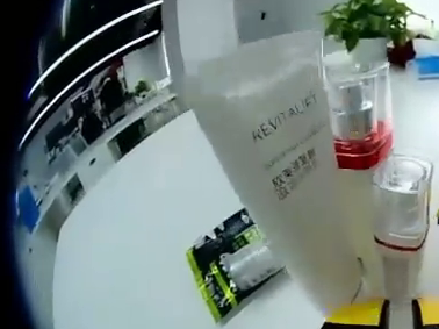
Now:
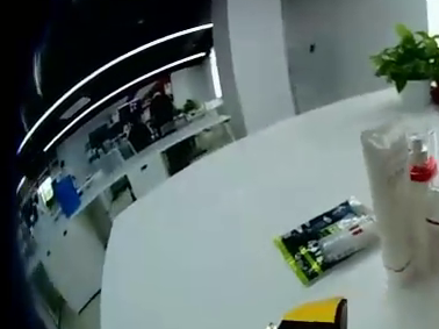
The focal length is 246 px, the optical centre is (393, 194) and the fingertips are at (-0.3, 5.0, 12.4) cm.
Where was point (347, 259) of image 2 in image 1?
[265, 285]
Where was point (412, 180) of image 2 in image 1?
[344, 167]
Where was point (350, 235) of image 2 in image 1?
[264, 251]
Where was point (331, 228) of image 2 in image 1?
[249, 233]
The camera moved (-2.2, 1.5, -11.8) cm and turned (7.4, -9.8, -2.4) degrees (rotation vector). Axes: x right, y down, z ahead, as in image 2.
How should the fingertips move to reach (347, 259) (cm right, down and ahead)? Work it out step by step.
Match in image 1: (265, 285)
Lens distortion: too large to triangulate
Depth by eye ≈ 31.8 cm
Right of the camera ≈ -6.2 cm
Down from the camera ≈ 8.8 cm
Offset = (right, down, depth) - fingertips = (-6.2, 8.8, 31.8) - (-0.3, 5.0, 12.4) = (-5.9, 3.8, 19.4) cm
Between the fingers? no
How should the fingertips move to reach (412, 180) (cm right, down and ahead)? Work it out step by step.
Match in image 1: (344, 167)
Lens distortion: small
With the camera's turn undone = (344, 167) rotated by (-7.4, 9.8, 2.4) degrees = (387, 198)
Parallax in x = 387 - 412 = -25 px
Pixels from centre = 387 - 393 = -6 px
Depth = (focal length * move right - pixels from centre * move ahead) / parallax = (246 * (-2.2) - (-6) * (-11.8)) / (-25) = (-541.2 - 70.8) / (-25) = -612 / (-25) = 24.5 cm
Right of the camera = (x - centre x) * depth / focal length = (412 - 393) * 24.5 / 246 = 1.9 cm
Down from the camera = (y - centre y) * depth / focal length = (180 - 194) * 24.5 / 246 = -1.4 cm
Offset = (right, down, depth) - fingertips = (1.9, -1.4, 24.5) - (-0.3, 5.0, 12.4) = (2.2, -6.4, 12.1) cm
Between the fingers? no
